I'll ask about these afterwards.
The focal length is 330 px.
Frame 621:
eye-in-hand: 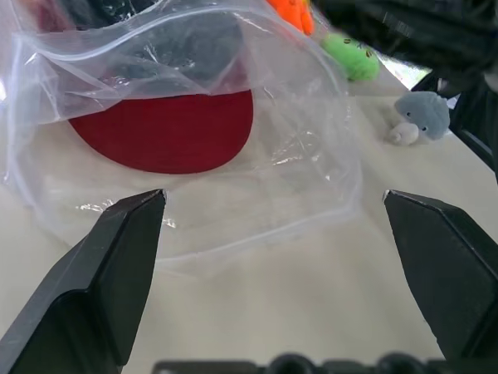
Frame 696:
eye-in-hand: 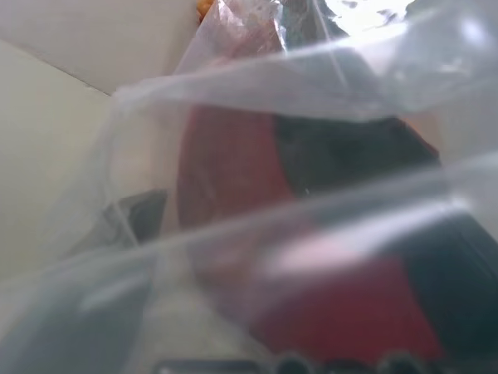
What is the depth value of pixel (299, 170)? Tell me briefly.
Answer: Measured from the camera, pixel (299, 170) is 174 millimeters away.
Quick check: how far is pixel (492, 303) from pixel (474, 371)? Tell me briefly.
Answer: The direct distance between pixel (492, 303) and pixel (474, 371) works out to 68 millimeters.
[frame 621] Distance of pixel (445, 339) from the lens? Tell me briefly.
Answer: The z-distance from the camera to pixel (445, 339) is 72 millimeters.
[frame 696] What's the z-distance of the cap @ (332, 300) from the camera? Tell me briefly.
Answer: The range from the camera to the cap @ (332, 300) is 104 millimeters.
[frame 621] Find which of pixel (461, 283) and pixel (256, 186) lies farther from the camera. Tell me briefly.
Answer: Between pixel (461, 283) and pixel (256, 186), the object deeper in the scene is pixel (256, 186).
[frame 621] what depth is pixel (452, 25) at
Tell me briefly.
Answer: Measured from the camera, pixel (452, 25) is 121 millimeters away.
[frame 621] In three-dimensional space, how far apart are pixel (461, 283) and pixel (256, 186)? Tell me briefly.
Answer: The segment joining pixel (461, 283) and pixel (256, 186) has a length of 189 millimeters.
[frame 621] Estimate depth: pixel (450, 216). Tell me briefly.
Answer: Pixel (450, 216) lies at roughly 76 millimeters from the camera.
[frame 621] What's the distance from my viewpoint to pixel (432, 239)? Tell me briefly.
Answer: The camera is separated from pixel (432, 239) by 79 millimeters.
